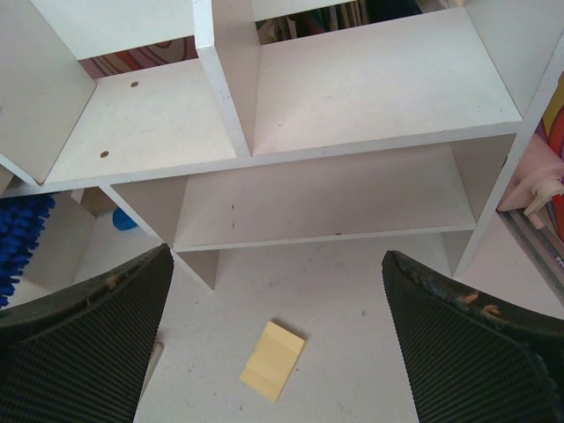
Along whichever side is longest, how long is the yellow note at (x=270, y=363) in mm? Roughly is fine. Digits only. 75
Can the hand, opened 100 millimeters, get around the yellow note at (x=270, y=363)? Yes.
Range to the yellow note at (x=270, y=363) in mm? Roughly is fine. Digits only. 410
